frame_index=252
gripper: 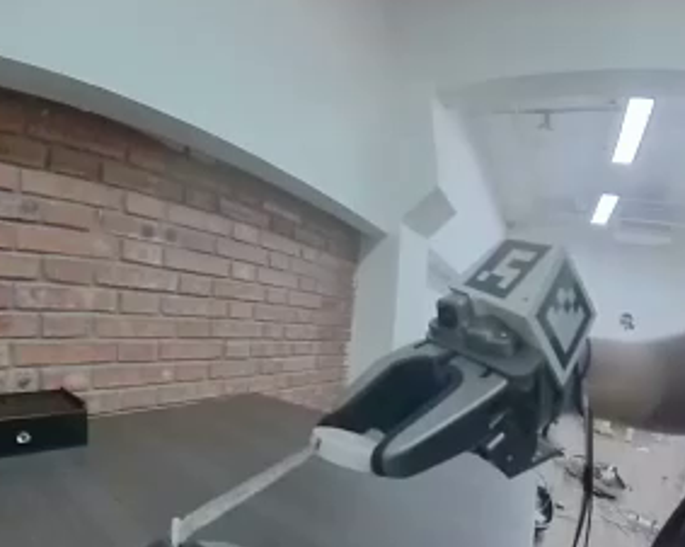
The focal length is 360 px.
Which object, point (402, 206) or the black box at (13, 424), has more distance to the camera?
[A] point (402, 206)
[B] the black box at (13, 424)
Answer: A
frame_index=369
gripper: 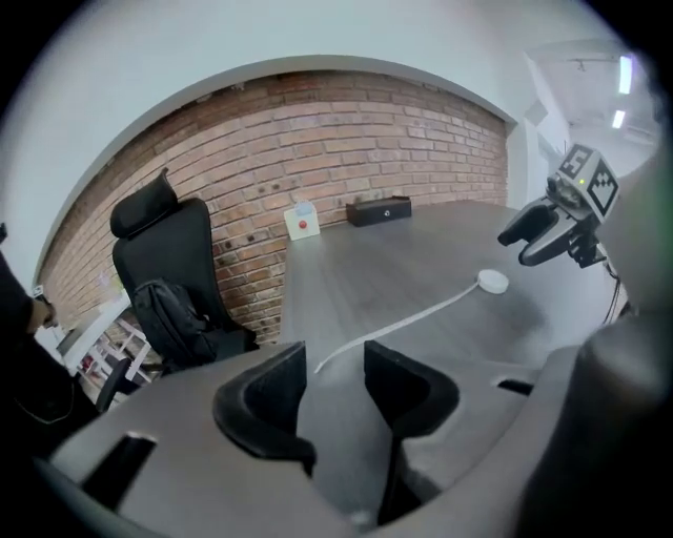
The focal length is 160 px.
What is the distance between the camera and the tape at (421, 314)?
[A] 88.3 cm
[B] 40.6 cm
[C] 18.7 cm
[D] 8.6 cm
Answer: C
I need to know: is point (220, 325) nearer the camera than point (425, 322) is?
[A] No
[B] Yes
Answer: A
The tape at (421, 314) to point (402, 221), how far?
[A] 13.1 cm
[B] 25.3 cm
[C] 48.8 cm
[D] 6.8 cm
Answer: C
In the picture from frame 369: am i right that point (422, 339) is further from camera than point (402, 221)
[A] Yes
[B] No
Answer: B
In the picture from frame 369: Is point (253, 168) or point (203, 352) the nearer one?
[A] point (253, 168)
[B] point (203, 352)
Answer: B
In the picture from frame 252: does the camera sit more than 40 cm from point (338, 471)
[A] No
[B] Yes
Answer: B
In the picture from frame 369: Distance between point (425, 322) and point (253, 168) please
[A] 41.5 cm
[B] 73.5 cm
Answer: B
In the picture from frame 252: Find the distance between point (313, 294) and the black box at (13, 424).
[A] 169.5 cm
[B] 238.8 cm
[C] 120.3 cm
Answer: C
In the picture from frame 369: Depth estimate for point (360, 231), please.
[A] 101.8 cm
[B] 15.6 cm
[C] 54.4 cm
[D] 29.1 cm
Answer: C
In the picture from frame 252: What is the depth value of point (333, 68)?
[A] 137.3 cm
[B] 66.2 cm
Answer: A
